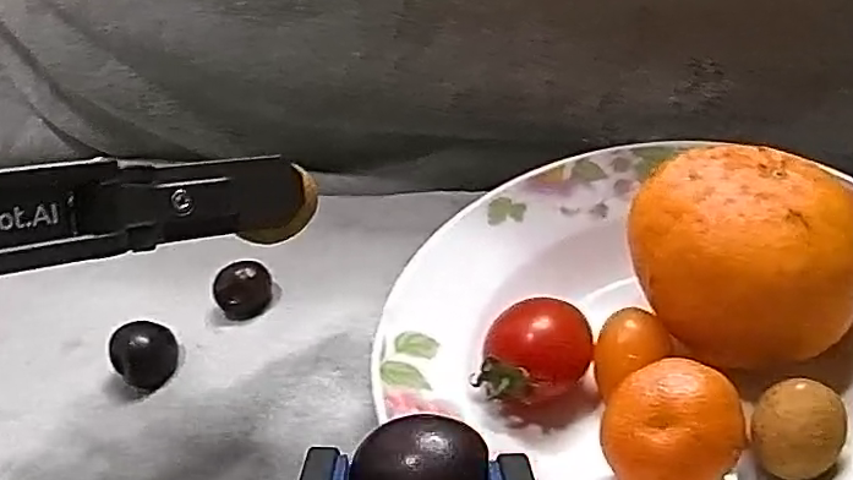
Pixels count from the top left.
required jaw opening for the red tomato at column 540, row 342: 31mm
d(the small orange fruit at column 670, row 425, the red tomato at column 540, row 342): 50mm
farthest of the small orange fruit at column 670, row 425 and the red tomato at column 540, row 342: The red tomato
